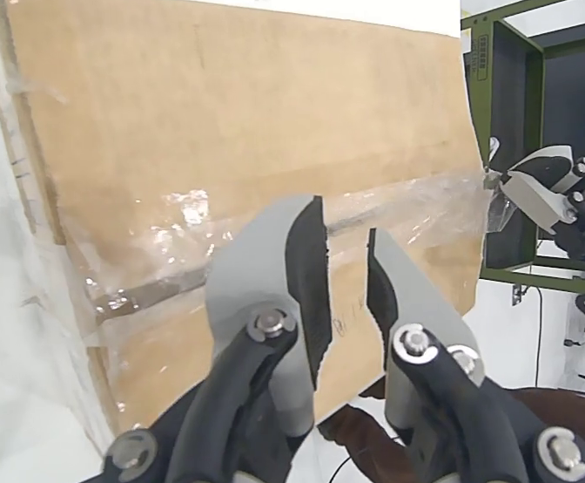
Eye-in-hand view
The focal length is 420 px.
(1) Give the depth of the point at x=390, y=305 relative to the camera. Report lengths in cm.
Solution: 9.9
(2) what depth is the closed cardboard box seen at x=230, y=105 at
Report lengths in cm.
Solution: 20.9
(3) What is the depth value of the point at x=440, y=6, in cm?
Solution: 56.5
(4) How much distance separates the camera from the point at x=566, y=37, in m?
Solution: 1.058
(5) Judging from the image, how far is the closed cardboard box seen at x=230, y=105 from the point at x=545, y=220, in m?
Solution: 0.220
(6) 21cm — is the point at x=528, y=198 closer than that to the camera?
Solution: no
